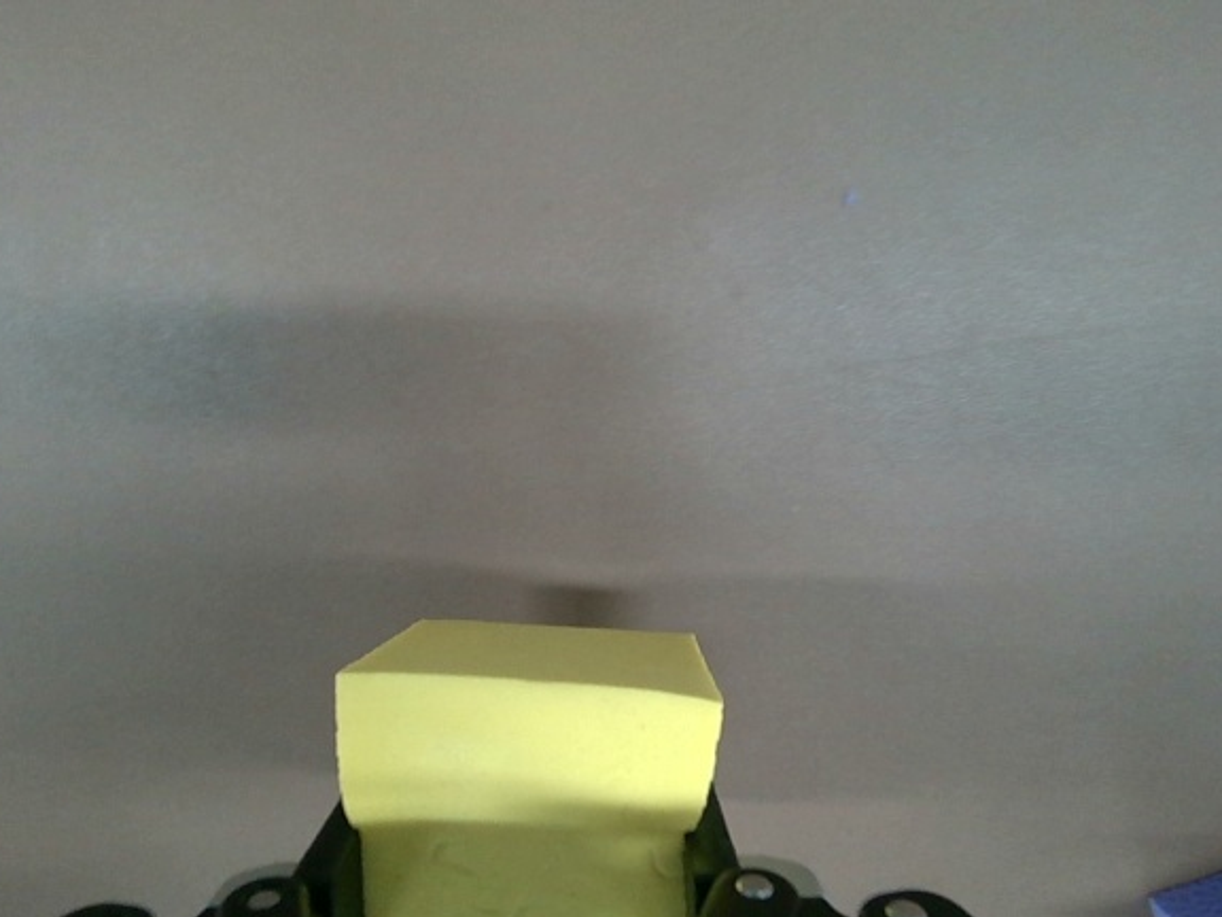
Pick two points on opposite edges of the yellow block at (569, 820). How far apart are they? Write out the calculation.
Physical size ≈ 5.7 cm
Edges: (351, 820), (694, 820)
Size in pixels = 694 - 351 = 343 px
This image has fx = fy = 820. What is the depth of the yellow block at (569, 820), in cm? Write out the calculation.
Distance from the camera = focal length · physical size / size in pixels = 820 · 5.7 / 343 = 13.6 cm
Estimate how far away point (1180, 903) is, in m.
0.233
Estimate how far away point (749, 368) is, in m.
0.214
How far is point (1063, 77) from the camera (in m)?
0.199
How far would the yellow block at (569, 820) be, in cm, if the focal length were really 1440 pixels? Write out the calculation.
Distance from the camera = focal length · physical size / size in pixels = 1440 · 5.7 / 343 = 23.9 cm
